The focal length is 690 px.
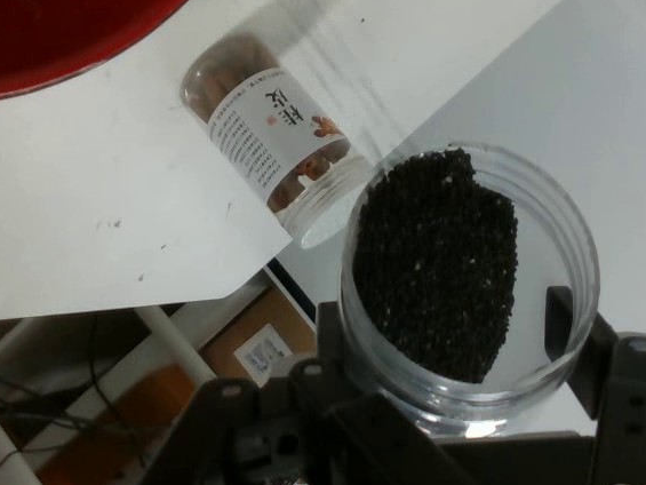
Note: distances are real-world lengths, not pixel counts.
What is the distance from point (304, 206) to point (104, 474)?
45.98 inches

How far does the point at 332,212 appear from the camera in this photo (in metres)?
0.386

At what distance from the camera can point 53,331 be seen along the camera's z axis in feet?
4.752

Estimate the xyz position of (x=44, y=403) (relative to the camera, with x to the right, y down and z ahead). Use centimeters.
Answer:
(-66.4, 38.4, 167.5)

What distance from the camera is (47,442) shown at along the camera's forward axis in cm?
137.0

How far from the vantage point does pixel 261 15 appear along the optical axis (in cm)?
40.7

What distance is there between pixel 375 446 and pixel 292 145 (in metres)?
0.291

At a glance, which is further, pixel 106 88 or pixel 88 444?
pixel 88 444

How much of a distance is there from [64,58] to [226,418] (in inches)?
6.23

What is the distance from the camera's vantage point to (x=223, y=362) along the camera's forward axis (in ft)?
4.847

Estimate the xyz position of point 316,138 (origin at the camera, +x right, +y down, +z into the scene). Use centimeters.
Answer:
(-0.4, -5.8, 38.5)

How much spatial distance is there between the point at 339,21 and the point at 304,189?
6.24 inches

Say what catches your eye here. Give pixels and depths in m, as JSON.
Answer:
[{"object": "labelled jar", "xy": [272, 137], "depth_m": 0.385}]

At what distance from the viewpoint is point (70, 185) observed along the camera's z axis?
1.377 feet

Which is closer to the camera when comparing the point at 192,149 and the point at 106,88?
the point at 106,88

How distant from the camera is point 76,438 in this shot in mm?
1367

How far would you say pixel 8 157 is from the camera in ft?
1.177

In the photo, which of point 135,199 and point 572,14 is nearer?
point 135,199
